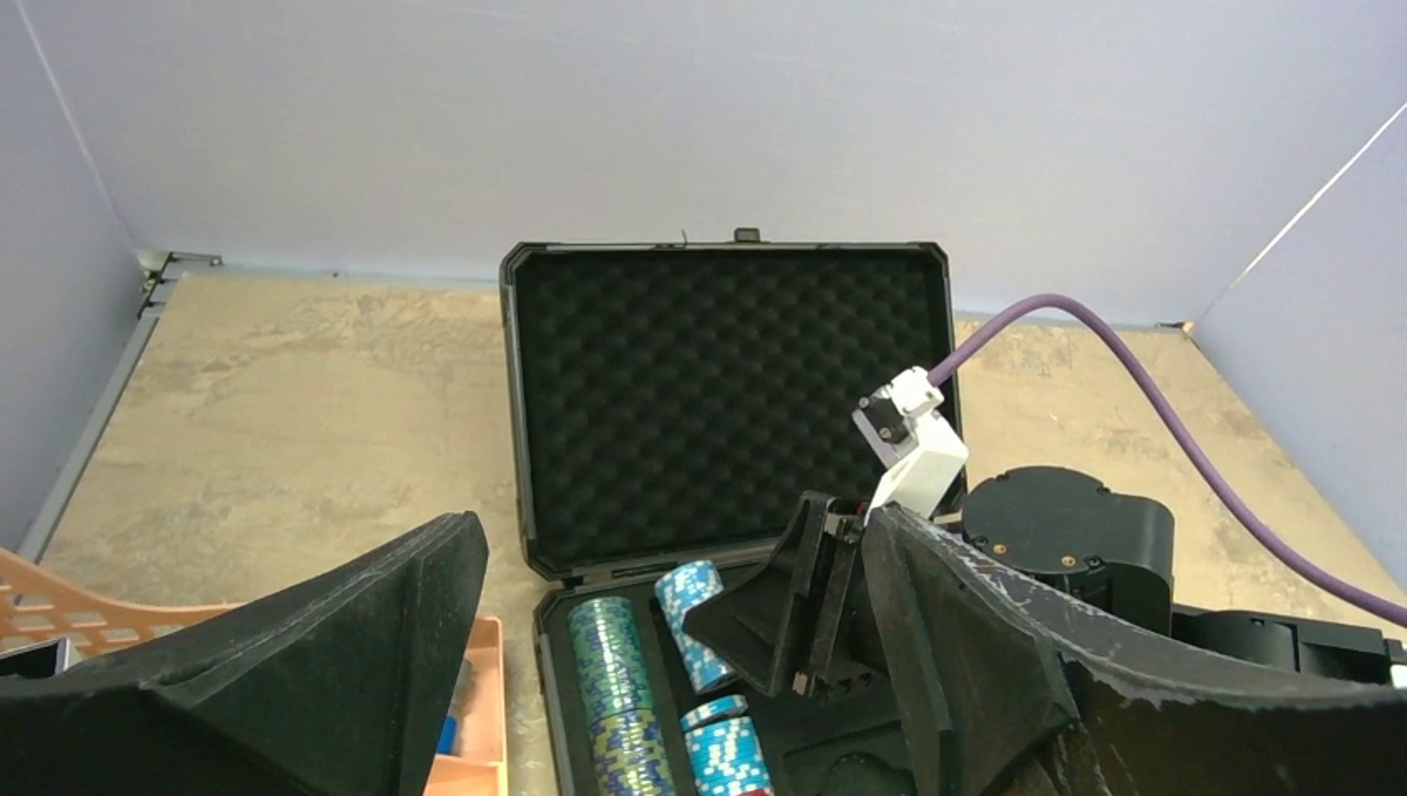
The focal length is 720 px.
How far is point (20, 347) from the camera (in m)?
0.470
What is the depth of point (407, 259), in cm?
66.8
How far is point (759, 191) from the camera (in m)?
0.676
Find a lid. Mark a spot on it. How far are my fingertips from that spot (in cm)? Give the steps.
Where the fingertips would meet: pixel (676, 526), depth ≈ 14.8 cm
Lid: pixel (701, 355), depth ≈ 49.4 cm
Forward = object depth - fingertip depth = 49.4 - 14.8 = 34.6 cm
Right of the fingertips ≈ -0.1 cm
Down from the fingertips ≈ -5.9 cm
Total distance = √(forward² + right² + down²) = √(34.6² + (-0.1)² + (-5.9)²) = 35.1 cm
